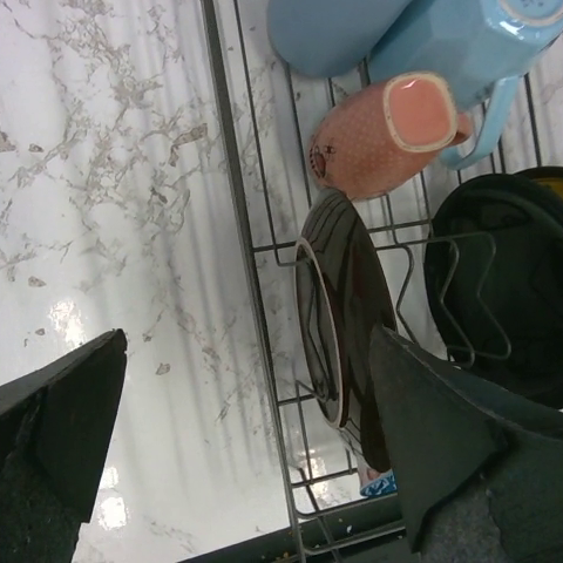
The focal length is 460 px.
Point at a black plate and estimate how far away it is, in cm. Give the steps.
Position in the image: (343, 290)
Endpoints: (328, 189), (367, 461)
Span in the image = √((367 − 328)² + (461 − 189)²) = 275 px
True span ≈ 14.0 cm
Distance = focal length × true span ÷ span in the image = 460 × 14.0 ÷ 275 = 23.4 cm
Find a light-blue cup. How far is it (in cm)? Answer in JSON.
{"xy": [481, 43], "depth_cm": 23.7}
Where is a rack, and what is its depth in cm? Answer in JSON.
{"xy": [398, 217], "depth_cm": 36.1}
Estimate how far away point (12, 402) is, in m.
0.087
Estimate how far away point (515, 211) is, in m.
0.268
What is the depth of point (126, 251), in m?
0.320
